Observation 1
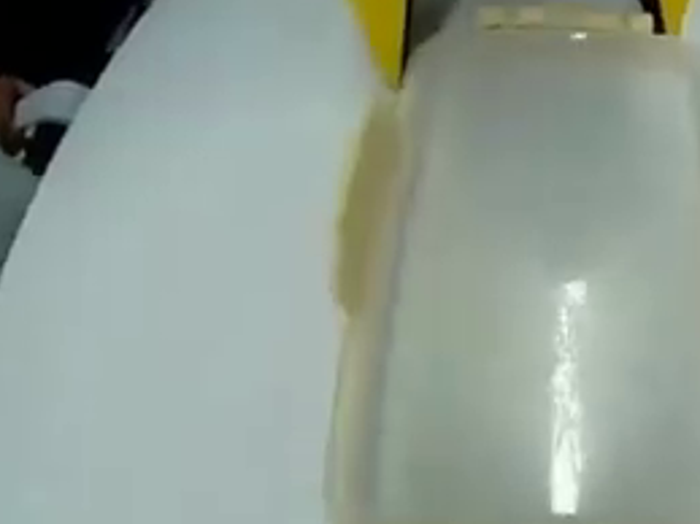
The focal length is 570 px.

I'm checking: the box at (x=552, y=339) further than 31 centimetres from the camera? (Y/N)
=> N
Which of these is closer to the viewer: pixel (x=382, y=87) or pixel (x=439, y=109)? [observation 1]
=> pixel (x=439, y=109)
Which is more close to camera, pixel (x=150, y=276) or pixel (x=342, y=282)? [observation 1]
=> pixel (x=342, y=282)
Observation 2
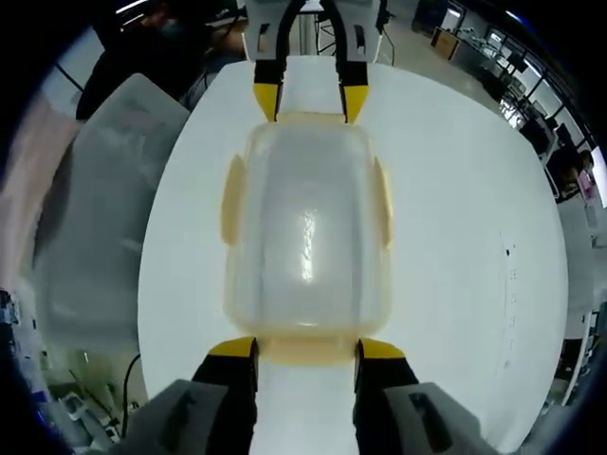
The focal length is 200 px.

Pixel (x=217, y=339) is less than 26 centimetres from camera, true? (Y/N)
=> Y
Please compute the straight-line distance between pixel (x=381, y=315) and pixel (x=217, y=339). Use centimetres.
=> 18.4 centimetres
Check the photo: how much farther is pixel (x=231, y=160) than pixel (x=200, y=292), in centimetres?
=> 4.3 centimetres
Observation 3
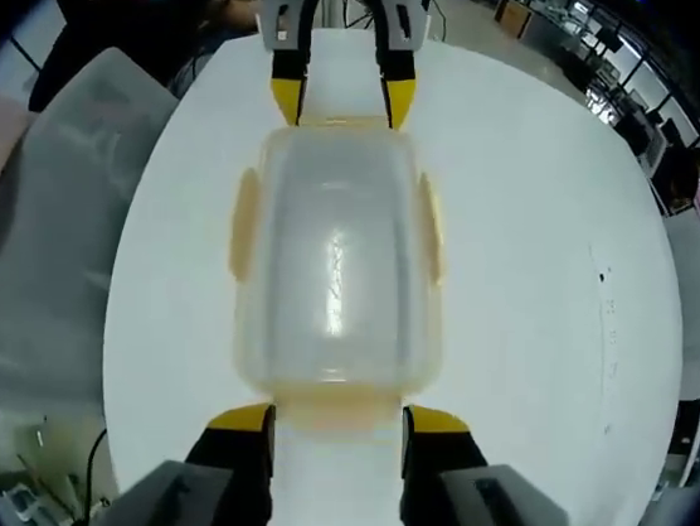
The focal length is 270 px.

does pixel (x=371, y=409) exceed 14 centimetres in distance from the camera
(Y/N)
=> Y
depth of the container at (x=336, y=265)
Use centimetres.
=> 21.4 centimetres
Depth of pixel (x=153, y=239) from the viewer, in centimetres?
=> 21.0 centimetres
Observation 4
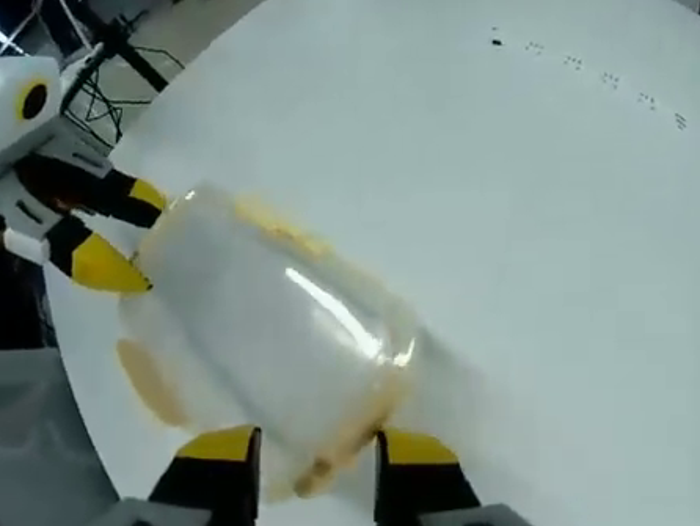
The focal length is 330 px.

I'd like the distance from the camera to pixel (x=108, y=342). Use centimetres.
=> 26.9 centimetres
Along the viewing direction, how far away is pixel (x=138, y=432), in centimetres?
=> 21.8 centimetres
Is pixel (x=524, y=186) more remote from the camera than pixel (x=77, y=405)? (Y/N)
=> N
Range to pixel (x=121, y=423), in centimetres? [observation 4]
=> 22.7 centimetres
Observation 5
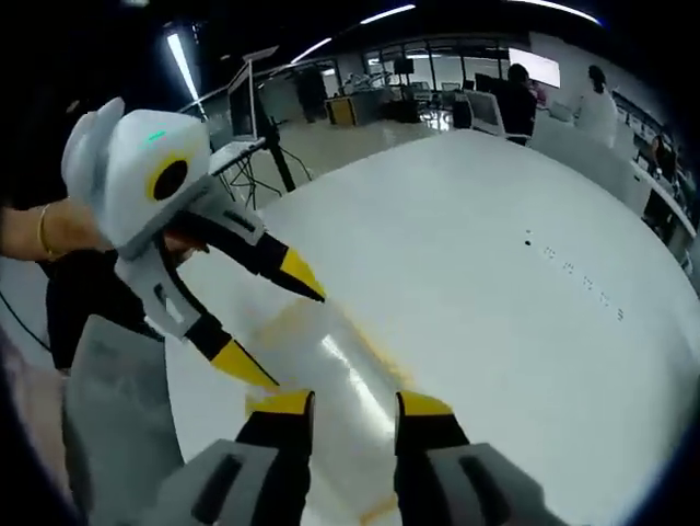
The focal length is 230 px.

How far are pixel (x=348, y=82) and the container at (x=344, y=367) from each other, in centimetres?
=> 536.4 centimetres
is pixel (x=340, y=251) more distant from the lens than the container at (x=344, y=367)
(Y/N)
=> Y
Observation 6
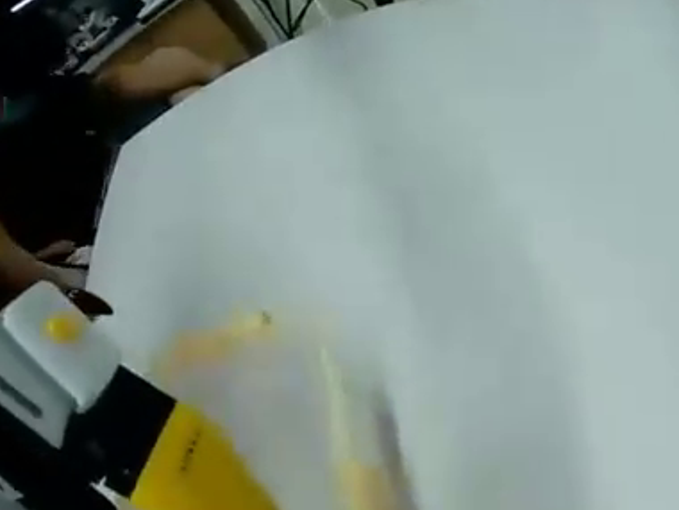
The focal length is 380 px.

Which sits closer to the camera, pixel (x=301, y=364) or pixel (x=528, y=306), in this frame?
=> pixel (x=528, y=306)
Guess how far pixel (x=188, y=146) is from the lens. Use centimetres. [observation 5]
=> 7.3 centimetres
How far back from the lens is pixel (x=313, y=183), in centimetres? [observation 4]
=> 25.9 centimetres
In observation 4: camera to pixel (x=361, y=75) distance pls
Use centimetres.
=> 29.8 centimetres
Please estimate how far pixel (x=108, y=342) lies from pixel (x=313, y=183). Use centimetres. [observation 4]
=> 26.4 centimetres
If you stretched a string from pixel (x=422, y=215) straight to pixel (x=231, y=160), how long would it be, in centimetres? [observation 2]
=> 26.7 centimetres
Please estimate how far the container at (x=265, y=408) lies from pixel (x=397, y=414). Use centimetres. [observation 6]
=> 7.7 centimetres
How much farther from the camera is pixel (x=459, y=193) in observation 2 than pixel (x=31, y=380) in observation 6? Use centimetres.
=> 17.9 centimetres
